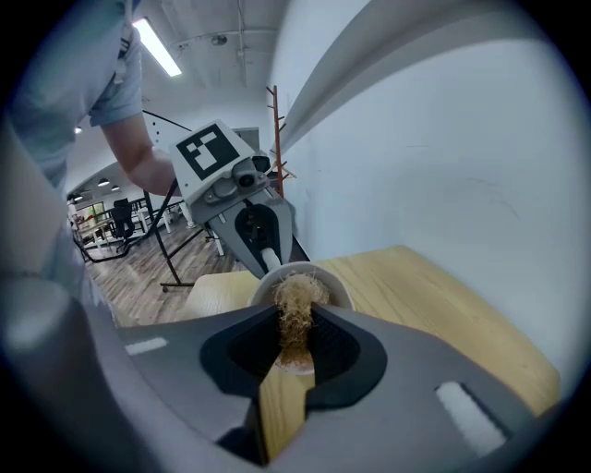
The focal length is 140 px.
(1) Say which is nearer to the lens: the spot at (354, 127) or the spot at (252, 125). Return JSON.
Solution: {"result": "spot at (354, 127)"}
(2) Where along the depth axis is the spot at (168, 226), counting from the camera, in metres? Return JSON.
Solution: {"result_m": 2.583}
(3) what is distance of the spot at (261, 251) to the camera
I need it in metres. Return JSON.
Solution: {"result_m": 0.165}
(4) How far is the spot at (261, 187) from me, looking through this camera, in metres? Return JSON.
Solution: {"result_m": 0.169}
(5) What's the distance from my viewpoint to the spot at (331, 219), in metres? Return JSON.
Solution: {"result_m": 0.870}
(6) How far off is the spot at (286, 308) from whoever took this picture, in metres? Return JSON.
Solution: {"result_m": 0.090}
